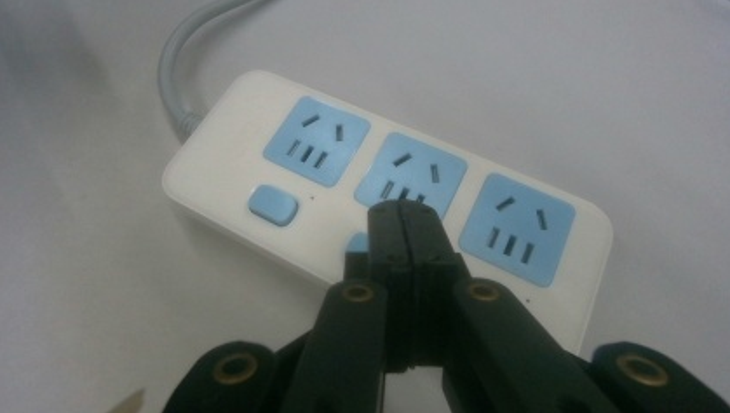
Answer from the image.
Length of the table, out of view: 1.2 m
Q: Please verify whether the lens is less than 20 inches from pixel <98, 304>.
A: yes
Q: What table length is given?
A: 1.2 m
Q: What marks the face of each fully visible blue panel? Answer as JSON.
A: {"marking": "dark slots", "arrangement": "two angled slots above three slanted parallel slots"}
Q: Which one is less deep in the scene, pixel <136, 68> or the strip seen at <284, 192>?
A: the strip seen at <284, 192>
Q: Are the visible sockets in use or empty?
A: The visible sockets are empty, with nothing plugged in.
Q: Please compute the straight-line distance between the strip seen at <284, 192> and pixel <98, 304>. Measure in inches. No need to be exact.
A: around 4 inches
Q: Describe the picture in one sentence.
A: A dark gripper is positioned over a white power strip with blue socket panels and a grey cord, lying on a pale surface.
